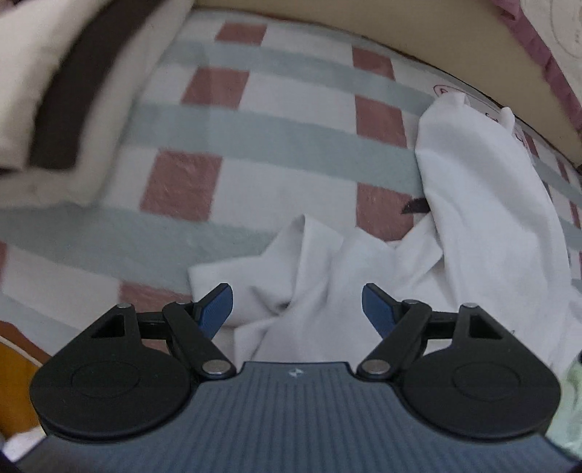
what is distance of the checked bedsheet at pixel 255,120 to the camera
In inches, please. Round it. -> 12 inches
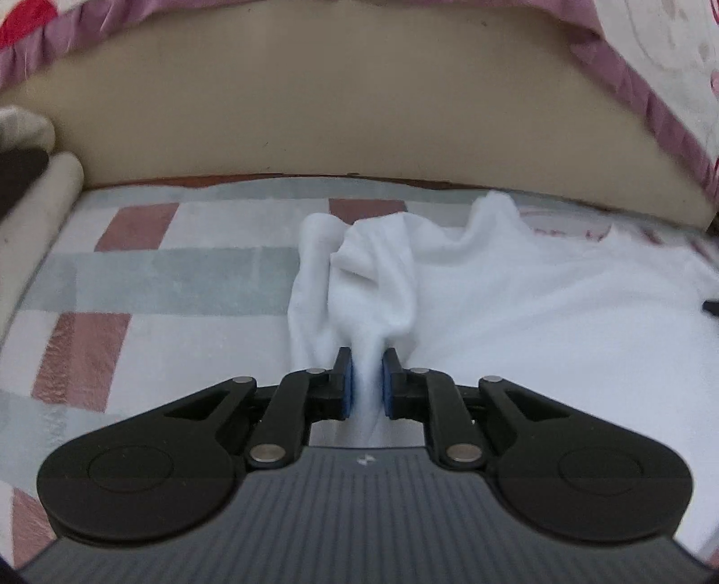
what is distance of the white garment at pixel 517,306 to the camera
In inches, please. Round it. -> 8 inches
